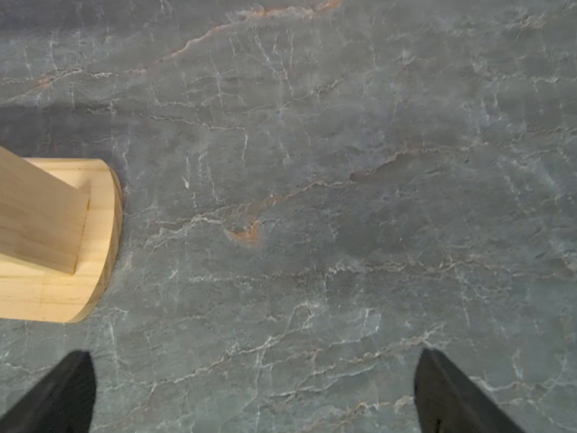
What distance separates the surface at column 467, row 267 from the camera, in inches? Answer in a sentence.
Looking through the camera, the surface at column 467, row 267 is about 8.8in away.
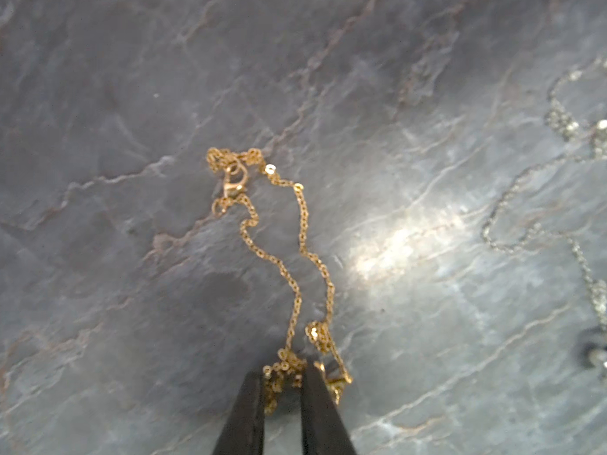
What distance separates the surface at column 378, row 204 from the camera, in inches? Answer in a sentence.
Looking through the camera, the surface at column 378, row 204 is about 3.5in away.
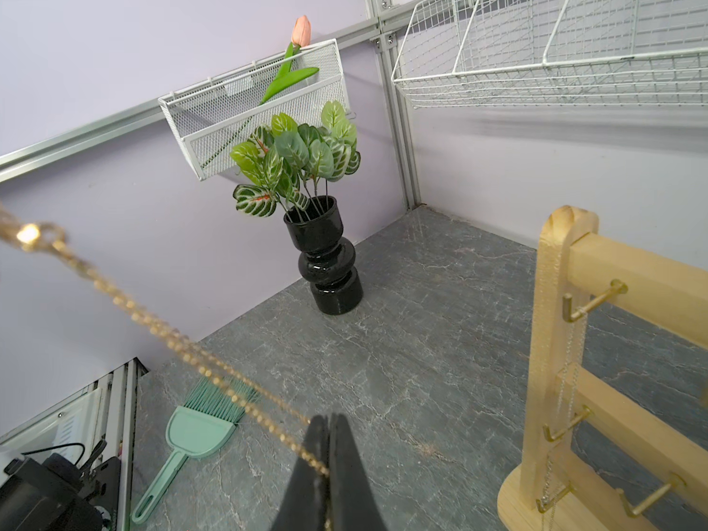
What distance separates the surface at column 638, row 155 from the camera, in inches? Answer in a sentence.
Looking through the camera, the surface at column 638, row 155 is about 17.2in away.
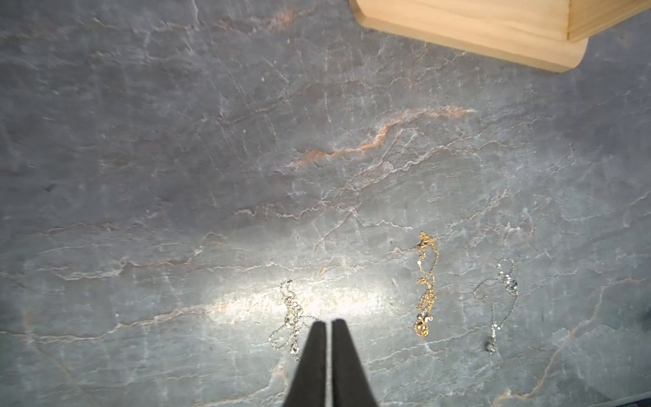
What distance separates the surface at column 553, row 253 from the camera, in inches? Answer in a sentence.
Looking through the camera, the surface at column 553, row 253 is about 10.3in away.
